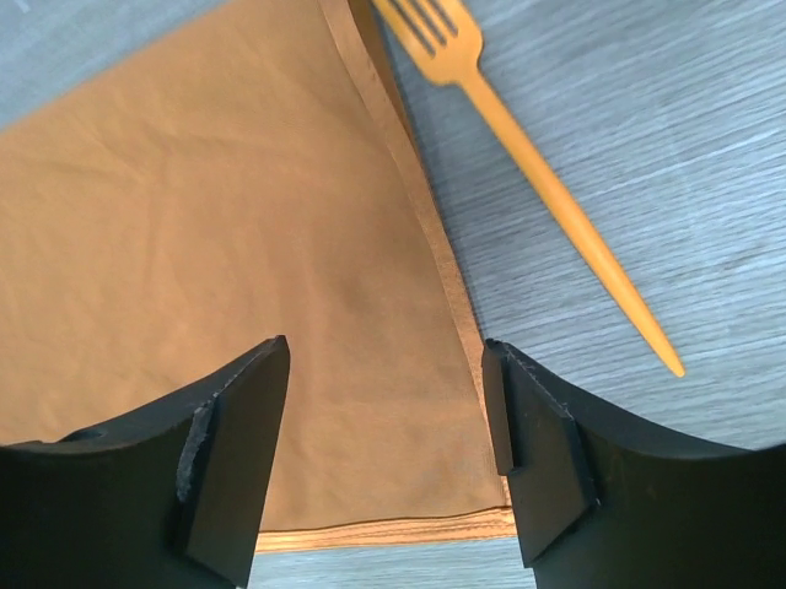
Would a 14 centimeters advance of the TCP along its approach vector fall short of the cloth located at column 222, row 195? Answer yes or no.
no
left or right of the jaws: the cloth
Reply in plain English.
Should be left.
How far are the gripper fingertips from the fork? Reply in plain English.
10.8 centimeters from the fingertips.
